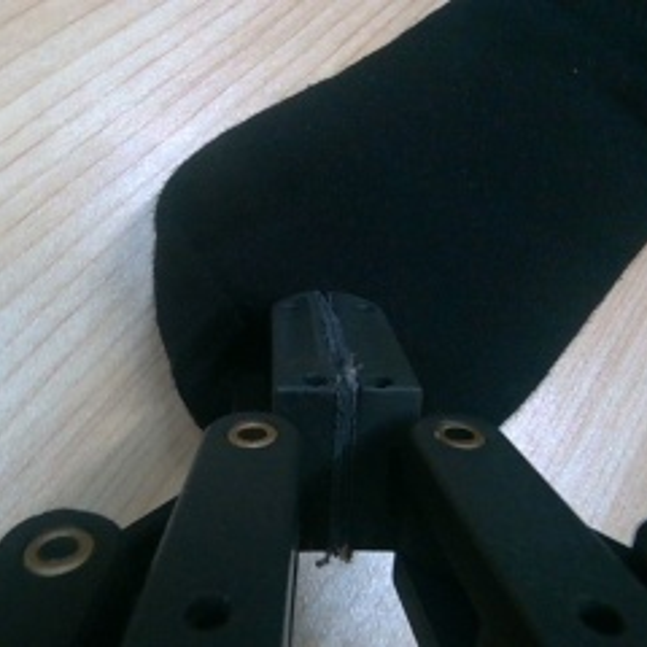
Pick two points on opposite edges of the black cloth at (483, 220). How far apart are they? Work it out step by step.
Physical size: about 8.6 cm
Edges: (385, 50), (559, 351)
Size in the image = sqrt((559 - 385)^2 + (351 - 50)^2) = 348 px
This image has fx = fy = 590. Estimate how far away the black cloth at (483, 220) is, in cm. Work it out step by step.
Depth = focal length * physical size / size in the image = 590 * 8.6 / 348 = 14.6 cm
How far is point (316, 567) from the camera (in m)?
0.098
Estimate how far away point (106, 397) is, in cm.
10.4
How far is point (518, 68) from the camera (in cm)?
15.5
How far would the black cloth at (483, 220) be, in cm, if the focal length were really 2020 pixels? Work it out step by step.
Depth = focal length * physical size / size in the image = 2020 * 8.6 / 348 = 49.9 cm
